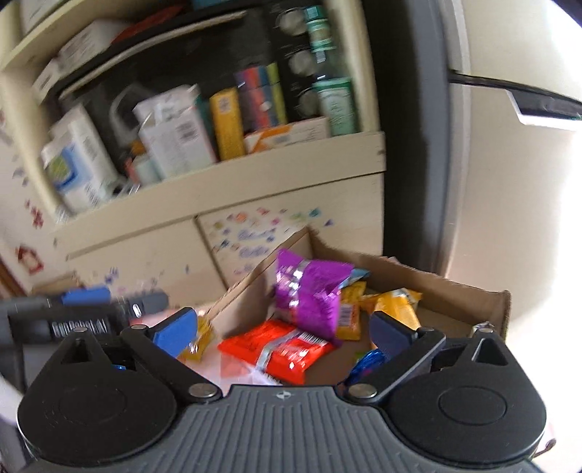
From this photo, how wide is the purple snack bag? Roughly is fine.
Just about 3 inches.
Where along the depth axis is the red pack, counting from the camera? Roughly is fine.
It's 10 inches away.
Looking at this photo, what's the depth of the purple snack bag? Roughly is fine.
Close to 11 inches.
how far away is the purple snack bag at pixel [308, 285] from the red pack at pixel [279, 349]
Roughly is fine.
My estimate is 3 inches.
